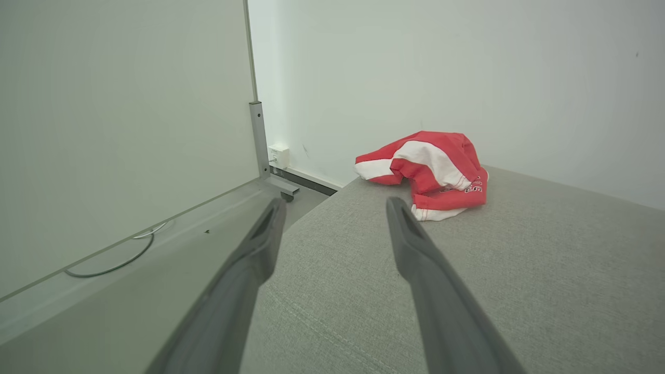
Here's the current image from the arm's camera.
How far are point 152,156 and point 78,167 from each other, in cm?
16.8 cm
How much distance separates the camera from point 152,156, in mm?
708 mm
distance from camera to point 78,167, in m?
0.585 m
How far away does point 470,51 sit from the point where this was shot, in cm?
60.5 cm
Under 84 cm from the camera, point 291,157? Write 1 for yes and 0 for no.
0
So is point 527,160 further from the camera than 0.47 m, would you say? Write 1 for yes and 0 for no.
1
